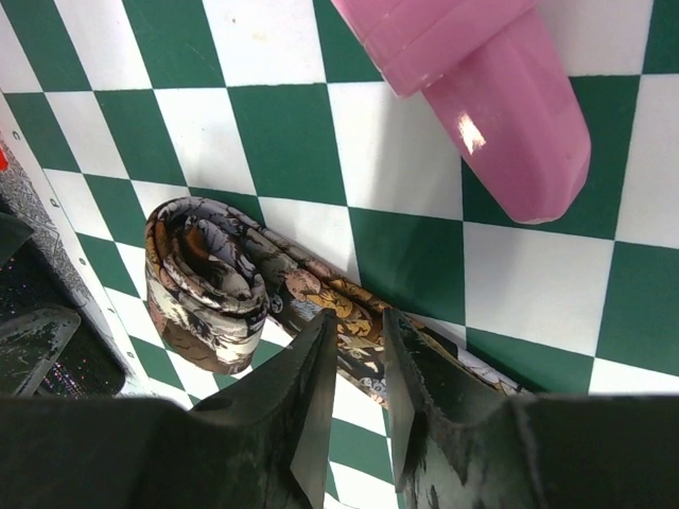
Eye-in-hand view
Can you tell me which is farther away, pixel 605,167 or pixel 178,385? Pixel 178,385
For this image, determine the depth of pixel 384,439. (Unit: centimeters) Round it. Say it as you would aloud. Twenty centimetres
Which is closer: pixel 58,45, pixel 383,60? Pixel 383,60
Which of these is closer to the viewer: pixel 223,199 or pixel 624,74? Pixel 624,74
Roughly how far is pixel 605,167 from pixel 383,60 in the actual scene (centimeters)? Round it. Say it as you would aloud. Five centimetres
